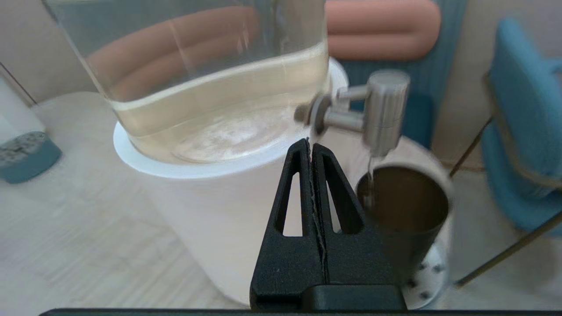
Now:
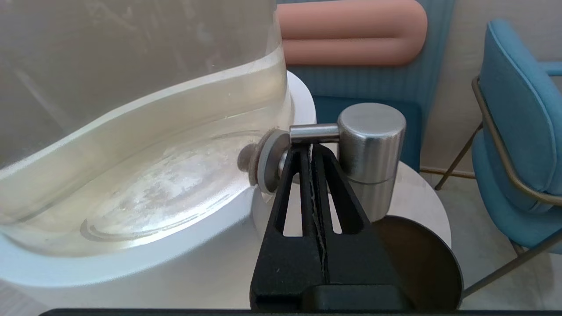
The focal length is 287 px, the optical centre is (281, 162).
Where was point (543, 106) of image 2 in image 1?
[544, 98]
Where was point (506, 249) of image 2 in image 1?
[509, 235]
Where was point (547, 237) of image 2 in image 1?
[547, 220]
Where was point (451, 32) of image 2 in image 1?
[463, 30]
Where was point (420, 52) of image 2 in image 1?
[433, 49]
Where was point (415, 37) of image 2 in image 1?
[429, 34]
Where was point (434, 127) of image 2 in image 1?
[444, 121]
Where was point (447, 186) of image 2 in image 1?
[456, 178]
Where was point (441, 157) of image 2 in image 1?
[451, 150]
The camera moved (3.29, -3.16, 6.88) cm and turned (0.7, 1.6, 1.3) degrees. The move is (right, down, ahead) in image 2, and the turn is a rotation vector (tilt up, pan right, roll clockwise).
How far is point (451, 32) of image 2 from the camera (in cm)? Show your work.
Same point in image 1: (463, 30)
Lens distortion: small
With the camera's turn undone = (463, 30) rotated by (-0.7, -1.6, -1.3) degrees = (448, 32)
Shift in x = 448 − 451 = -3 px, too small to triangulate
Depth by eye ≈ 88.9 cm
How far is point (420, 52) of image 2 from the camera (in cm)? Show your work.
Same point in image 1: (433, 49)
Lens distortion: small
With the camera's turn undone = (433, 49) rotated by (-0.7, -1.6, -1.3) degrees = (420, 51)
Shift in y = 51 − 52 = -1 px, too small to triangulate
Depth by eye ≈ 93.3 cm
